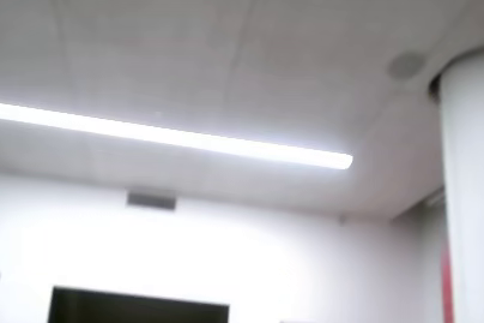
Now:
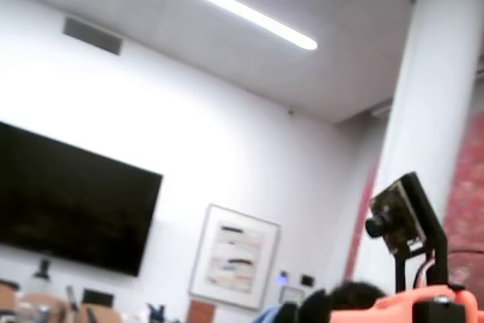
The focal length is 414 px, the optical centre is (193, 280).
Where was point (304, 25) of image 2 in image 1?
[336, 147]
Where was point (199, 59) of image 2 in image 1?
[243, 196]
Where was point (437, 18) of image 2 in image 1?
[461, 115]
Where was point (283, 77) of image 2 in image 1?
[325, 193]
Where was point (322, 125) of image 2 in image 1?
[377, 224]
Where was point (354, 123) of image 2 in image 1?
[409, 215]
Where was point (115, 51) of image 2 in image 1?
[171, 207]
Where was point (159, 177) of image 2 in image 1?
[226, 307]
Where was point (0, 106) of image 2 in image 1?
[78, 274]
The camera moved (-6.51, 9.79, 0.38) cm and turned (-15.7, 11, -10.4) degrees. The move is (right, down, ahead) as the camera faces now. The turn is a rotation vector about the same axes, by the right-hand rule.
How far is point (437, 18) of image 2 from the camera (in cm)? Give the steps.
Match in image 1: (461, 115)
Lens distortion: small
Corrected for the turn = (461, 115) rotated by (15.7, -11, 10.4) degrees = (422, 42)
Shift in y = 42 − 18 = 24 px
Pixels from centre = 42 − 280 = -238 px
Depth = (focal length × move down − pixels from centre × move ahead) / shift = (414 × 9.79 − (-238) × 0.38) / 24 = (4053.06 − (-90.44)) / 24 = 4143.5 / 24 = 172.6 cm
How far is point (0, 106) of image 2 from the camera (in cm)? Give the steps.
Match in image 1: (78, 274)
Lens distortion: small
Corrected for the turn = (78, 274) rotated by (15.7, -11, 10.4) degrees = (-8, 120)
Shift in y = 120 − 106 = 14 px
Pixels from centre = 120 − 280 = -160 px
Depth = (focal length × move down − pixels from centre × move ahead) / shift = (414 × 9.79 − (-160) × 0.38) / 14 = (4053.06 − (-60.8)) / 14 = 4113.86 / 14 = 293.8 cm
